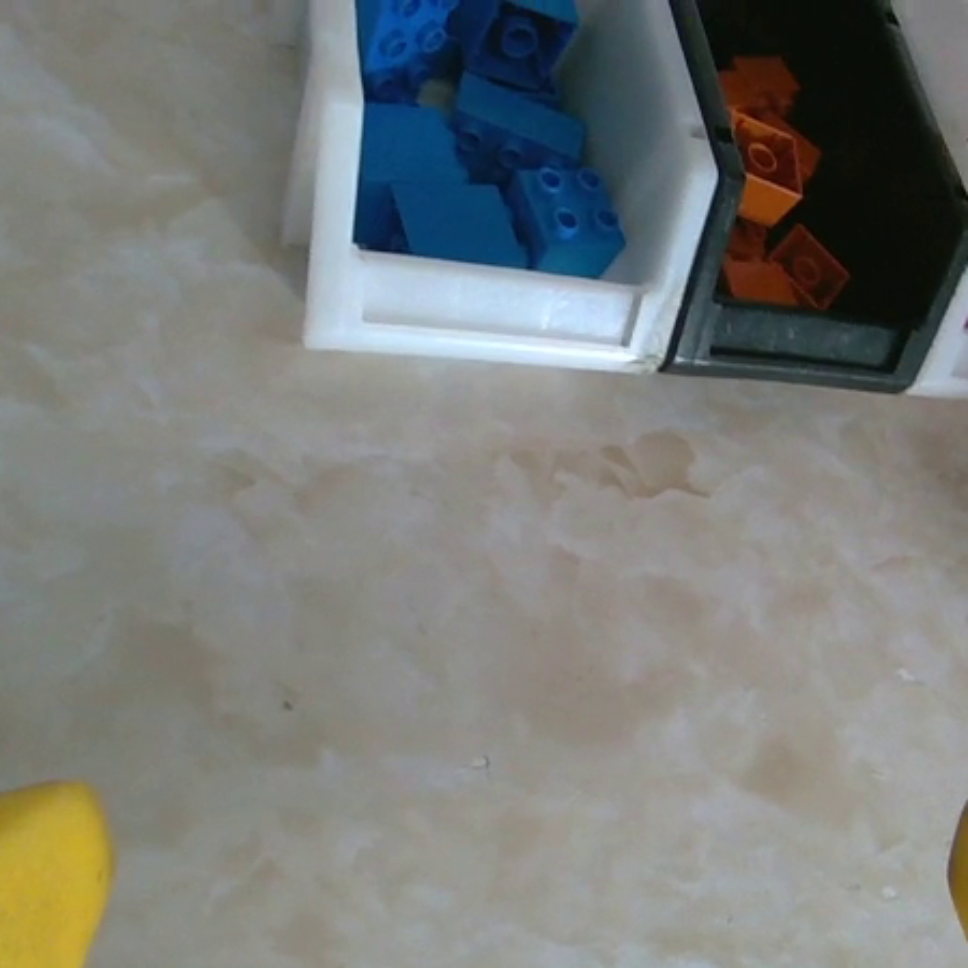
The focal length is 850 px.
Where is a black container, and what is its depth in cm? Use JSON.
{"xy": [889, 209], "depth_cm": 33.9}
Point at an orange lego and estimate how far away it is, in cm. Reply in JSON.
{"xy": [818, 274], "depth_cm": 35.0}
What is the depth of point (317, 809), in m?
0.22
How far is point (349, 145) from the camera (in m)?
0.22
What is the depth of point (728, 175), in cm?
26.4
